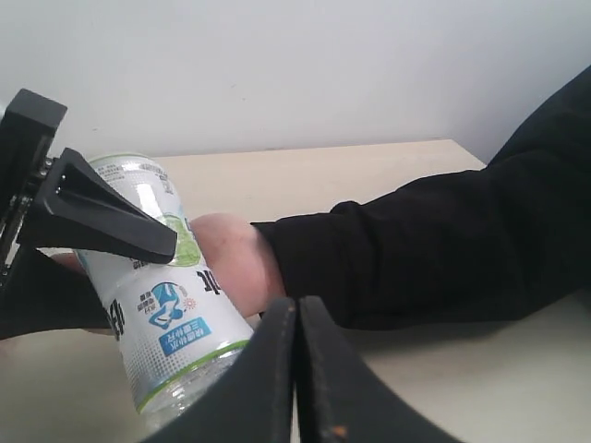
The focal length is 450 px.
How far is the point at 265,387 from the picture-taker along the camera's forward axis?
2.98 inches

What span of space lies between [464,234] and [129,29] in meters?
0.483

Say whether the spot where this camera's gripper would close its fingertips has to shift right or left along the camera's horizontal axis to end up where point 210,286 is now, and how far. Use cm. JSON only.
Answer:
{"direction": "left", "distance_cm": 3.7}

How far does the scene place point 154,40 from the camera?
1.949 ft

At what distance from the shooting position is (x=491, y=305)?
34.2 cm

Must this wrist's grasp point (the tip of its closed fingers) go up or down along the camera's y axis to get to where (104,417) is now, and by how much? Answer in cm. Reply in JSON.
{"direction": "down", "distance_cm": 11.3}

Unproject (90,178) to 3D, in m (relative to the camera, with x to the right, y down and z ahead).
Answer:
(-0.086, -0.010, 0.194)

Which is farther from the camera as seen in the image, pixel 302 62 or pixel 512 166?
pixel 302 62

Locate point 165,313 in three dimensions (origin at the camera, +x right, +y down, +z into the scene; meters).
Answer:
(-0.052, 0.045, 0.187)

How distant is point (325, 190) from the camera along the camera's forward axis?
59.8 centimetres

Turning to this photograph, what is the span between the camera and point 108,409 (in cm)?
31.4

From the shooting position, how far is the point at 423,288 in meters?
0.328

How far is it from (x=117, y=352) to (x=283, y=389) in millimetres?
324

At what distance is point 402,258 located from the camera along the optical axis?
0.324 metres

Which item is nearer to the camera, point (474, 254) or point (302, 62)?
point (474, 254)

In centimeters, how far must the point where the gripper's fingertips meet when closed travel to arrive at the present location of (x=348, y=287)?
20.4

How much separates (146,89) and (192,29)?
4.17 inches

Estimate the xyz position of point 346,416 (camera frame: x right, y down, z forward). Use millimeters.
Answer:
(8, 31, 67)

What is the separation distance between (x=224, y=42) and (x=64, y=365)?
17.13 inches

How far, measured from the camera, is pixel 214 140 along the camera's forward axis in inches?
27.26

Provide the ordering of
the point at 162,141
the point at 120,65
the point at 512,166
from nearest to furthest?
the point at 512,166 < the point at 120,65 < the point at 162,141

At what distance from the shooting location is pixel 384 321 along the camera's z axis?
0.340m

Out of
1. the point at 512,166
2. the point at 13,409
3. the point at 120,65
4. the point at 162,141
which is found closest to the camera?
the point at 13,409

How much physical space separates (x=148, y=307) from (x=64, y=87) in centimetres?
52.7

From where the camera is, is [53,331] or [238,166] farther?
[238,166]

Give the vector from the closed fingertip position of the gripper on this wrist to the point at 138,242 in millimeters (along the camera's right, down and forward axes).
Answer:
(-64, -15, 70)

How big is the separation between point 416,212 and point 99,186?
0.736 ft
